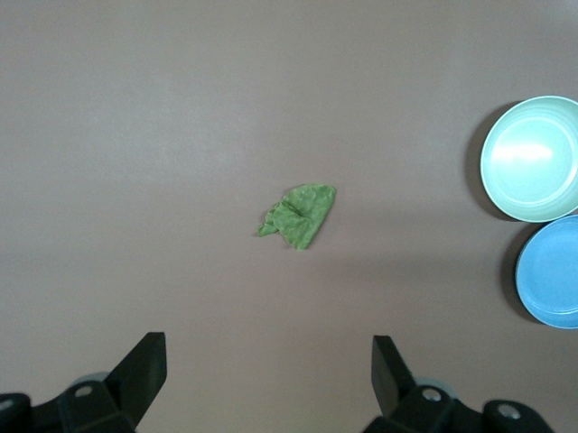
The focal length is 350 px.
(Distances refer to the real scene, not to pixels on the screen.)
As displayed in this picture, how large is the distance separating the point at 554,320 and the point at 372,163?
41.7 centimetres

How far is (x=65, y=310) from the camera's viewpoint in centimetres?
61.0

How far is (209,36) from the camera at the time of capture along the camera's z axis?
0.549m

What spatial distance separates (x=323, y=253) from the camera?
59.7cm

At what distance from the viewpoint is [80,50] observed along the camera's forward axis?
1.806 feet

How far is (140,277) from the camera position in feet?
1.978

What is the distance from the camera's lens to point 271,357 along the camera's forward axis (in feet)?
2.046

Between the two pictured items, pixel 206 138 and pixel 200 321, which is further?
pixel 200 321

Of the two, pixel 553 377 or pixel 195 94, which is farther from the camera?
pixel 553 377

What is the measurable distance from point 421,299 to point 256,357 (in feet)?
1.010

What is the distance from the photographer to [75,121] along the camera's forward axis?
0.566m

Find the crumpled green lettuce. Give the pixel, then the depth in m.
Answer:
(300,215), 0.574 m

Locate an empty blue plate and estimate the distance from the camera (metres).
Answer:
(552, 270), 0.596 metres

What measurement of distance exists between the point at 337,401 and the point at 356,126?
1.604ft

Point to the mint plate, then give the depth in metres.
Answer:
(534,159), 0.564 metres

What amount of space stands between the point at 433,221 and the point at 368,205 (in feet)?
0.375

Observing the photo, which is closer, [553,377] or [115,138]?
[115,138]

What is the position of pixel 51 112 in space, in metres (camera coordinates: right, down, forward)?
(-0.391, -0.176, 0.563)

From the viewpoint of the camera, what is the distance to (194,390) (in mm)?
632

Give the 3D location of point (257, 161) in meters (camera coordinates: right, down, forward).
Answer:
(-0.056, -0.098, 0.576)
